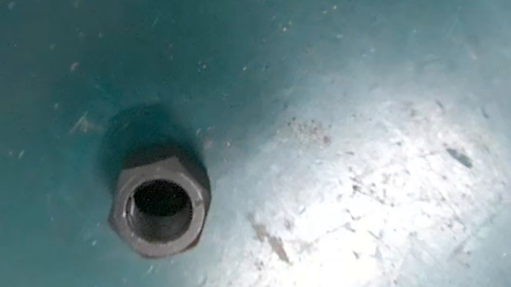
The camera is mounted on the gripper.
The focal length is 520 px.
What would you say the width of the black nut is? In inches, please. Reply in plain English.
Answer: The estimated width of the black nut is 0.9 inches.
